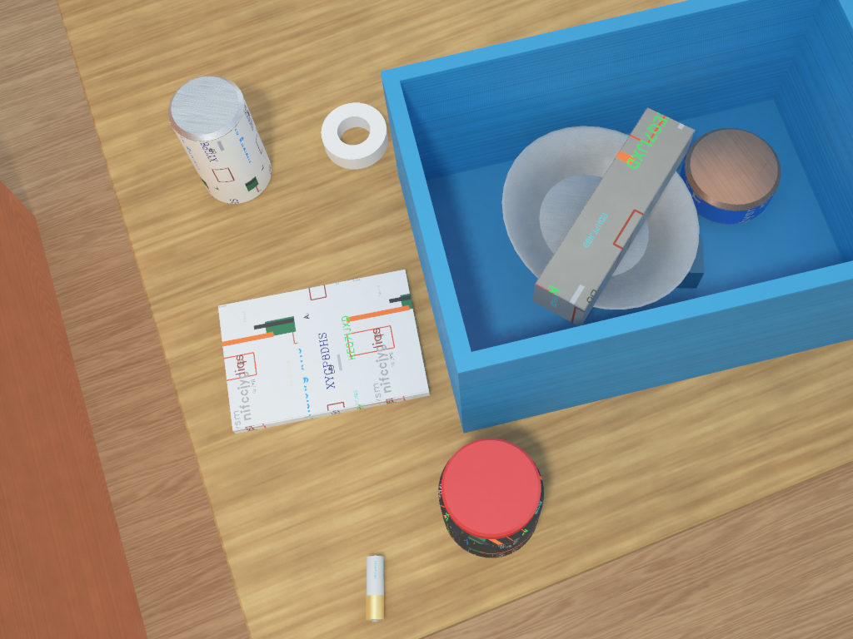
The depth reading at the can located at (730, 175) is 876 mm.
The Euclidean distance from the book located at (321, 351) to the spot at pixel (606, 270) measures 263 mm.
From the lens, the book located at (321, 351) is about 868 mm away.
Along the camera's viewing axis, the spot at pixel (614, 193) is 790 mm out.
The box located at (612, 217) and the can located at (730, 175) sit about 162 mm from each other.
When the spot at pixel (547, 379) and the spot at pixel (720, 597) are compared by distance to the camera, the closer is the spot at pixel (547, 379).
